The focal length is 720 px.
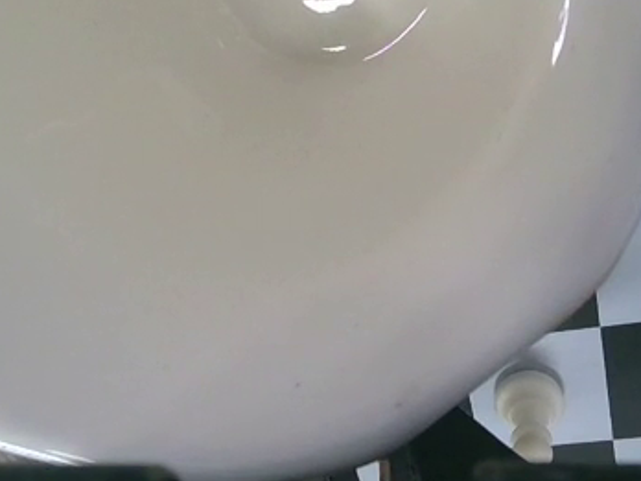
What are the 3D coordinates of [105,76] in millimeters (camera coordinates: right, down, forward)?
(-33, -25, 113)

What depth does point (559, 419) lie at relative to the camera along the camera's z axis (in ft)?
0.54

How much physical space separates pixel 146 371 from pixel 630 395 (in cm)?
12.5

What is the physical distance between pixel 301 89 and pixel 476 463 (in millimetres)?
83

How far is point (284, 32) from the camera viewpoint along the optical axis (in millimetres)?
144

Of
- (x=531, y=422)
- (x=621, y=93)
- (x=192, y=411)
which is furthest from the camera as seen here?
(x=531, y=422)

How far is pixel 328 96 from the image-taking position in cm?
13.5

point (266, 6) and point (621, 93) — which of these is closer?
point (621, 93)

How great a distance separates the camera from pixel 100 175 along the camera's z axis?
0.10 meters

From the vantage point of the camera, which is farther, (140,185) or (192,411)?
(140,185)

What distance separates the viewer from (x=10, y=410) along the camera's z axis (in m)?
0.07

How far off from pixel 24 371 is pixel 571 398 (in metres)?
0.13

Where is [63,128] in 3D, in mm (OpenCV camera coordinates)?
(-35, -15, 101)

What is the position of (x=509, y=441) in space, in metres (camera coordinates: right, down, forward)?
(0.045, 0.048, 0.167)

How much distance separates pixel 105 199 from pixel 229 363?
3.4 cm

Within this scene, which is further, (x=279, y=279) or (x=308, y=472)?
(x=279, y=279)

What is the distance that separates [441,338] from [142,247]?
45 mm

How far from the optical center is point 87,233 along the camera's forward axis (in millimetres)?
90

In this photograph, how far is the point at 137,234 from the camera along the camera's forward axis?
93mm

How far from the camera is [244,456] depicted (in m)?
0.07

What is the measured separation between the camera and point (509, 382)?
0.16 meters

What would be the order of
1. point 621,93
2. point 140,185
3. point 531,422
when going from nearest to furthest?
point 621,93 < point 140,185 < point 531,422

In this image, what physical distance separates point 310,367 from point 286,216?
0.03 m
